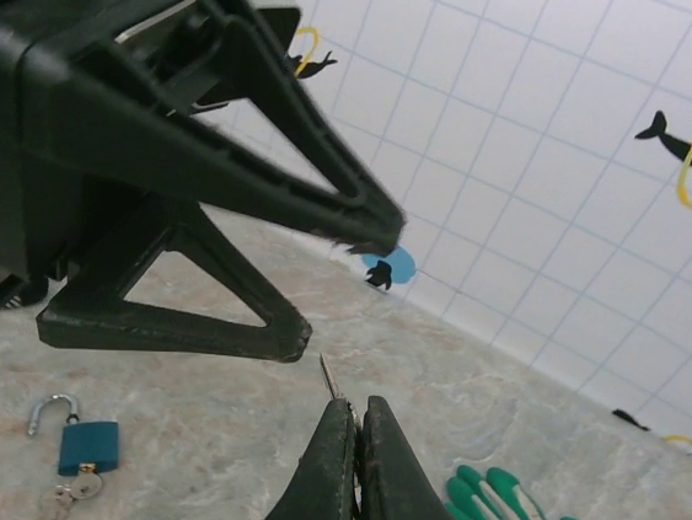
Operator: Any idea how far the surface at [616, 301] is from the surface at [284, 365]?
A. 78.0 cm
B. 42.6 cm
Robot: B.
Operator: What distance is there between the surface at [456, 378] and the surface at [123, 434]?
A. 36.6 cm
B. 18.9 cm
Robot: A.
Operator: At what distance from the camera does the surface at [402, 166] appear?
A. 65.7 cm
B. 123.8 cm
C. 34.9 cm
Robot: A.
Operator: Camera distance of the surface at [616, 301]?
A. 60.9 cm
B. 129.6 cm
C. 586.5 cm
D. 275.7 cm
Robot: A.
